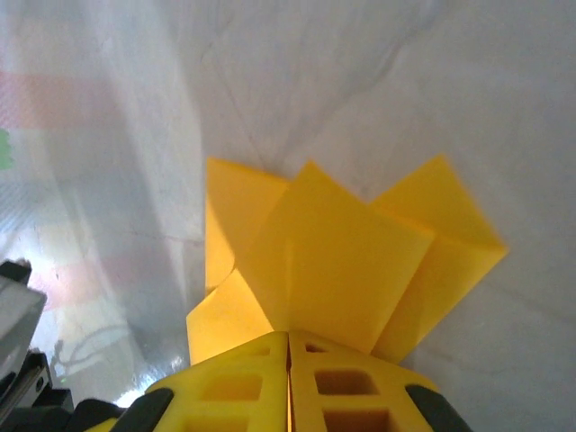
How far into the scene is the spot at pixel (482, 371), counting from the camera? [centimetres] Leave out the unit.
6.2
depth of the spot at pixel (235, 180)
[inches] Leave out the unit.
3.7
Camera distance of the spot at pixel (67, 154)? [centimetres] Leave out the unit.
20.6
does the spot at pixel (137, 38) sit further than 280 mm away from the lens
no
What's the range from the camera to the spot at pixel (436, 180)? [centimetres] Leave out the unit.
6.2
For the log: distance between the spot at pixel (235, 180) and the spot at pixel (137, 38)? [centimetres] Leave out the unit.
7.4
